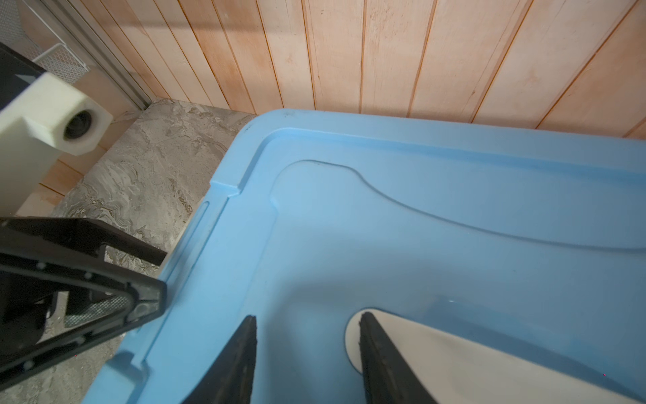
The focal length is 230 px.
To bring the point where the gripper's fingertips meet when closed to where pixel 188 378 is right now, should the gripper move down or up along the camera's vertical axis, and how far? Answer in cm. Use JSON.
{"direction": "down", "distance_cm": 2.5}

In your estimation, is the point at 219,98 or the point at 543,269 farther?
the point at 219,98

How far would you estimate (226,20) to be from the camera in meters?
0.325

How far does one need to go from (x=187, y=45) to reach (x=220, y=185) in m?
0.373

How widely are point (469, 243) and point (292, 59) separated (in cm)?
32.3

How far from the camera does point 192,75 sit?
1.463 ft

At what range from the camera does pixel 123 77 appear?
527 mm

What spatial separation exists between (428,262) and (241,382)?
0.288ft

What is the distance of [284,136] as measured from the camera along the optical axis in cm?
16.0

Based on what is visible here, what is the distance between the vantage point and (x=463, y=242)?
0.349ft

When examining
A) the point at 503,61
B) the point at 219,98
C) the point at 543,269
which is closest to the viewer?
the point at 543,269

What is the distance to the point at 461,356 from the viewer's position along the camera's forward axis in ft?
0.271

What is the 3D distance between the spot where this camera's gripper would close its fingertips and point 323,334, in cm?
1.1

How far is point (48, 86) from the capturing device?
114mm

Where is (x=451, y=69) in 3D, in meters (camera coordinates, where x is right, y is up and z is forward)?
(0.164, 0.136, 0.256)

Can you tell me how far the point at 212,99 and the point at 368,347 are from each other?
52.0 centimetres

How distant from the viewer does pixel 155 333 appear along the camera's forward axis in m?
0.114

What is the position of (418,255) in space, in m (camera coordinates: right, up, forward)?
(0.052, -0.026, 0.107)

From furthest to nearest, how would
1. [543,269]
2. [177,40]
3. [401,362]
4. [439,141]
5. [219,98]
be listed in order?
[219,98]
[177,40]
[439,141]
[543,269]
[401,362]

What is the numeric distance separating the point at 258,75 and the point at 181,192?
0.228m

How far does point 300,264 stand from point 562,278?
0.111m

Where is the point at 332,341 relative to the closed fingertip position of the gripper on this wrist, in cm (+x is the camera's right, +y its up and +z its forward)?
(1.2, -0.7, 0.2)

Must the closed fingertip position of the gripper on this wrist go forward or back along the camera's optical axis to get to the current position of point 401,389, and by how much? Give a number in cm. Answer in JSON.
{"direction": "back", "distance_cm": 3.6}

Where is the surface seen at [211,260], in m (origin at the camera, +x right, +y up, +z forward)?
(-0.054, -0.033, 0.128)

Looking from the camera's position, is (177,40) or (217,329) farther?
(177,40)

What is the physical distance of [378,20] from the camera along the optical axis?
0.249 m

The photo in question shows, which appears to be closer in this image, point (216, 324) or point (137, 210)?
point (216, 324)
